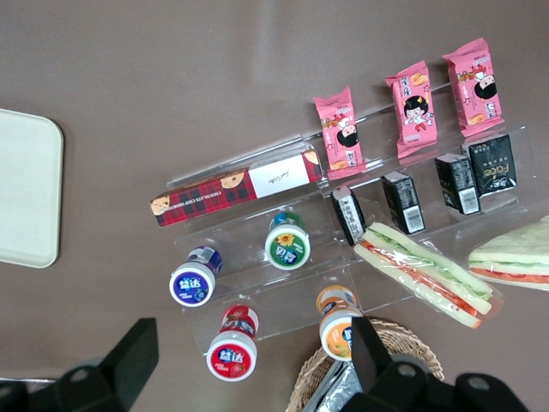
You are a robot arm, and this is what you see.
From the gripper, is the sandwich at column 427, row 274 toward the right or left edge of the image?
right
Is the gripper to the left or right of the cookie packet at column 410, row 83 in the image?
left
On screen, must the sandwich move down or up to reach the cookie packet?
up
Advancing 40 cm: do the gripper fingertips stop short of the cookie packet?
no
